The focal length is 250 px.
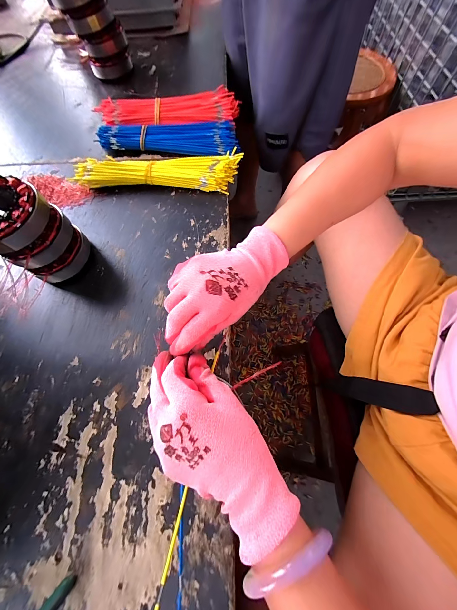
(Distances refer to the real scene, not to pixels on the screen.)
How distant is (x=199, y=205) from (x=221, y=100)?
0.728 ft

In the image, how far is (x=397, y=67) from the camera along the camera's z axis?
766 mm

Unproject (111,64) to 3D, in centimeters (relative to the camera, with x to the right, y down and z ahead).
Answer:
(-24.6, -51.0, 47.9)

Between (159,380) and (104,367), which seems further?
(104,367)

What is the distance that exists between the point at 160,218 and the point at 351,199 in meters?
0.269

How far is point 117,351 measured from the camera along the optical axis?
316mm

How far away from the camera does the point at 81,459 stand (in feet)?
0.912

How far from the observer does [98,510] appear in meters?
0.262

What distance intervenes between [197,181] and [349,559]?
501mm

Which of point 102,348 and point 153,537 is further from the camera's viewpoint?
point 102,348

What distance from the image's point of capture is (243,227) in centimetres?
95.7

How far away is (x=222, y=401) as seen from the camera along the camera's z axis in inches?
8.57

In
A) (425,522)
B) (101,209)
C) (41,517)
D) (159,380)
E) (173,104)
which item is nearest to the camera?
(159,380)

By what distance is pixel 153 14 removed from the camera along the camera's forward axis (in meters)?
0.533

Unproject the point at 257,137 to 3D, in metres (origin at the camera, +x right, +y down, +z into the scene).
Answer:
(0.065, -0.386, 0.539)

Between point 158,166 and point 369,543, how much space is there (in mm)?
559

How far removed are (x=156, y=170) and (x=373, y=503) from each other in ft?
1.809

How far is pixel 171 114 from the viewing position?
0.429m

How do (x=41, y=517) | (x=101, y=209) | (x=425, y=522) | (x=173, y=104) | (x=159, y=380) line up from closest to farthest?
(x=159, y=380), (x=41, y=517), (x=425, y=522), (x=101, y=209), (x=173, y=104)

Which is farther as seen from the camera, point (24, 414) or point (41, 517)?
point (24, 414)

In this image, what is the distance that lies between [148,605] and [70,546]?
89 millimetres

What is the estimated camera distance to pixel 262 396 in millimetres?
820

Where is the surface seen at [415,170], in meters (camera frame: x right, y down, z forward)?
(0.191, -0.140, 0.251)
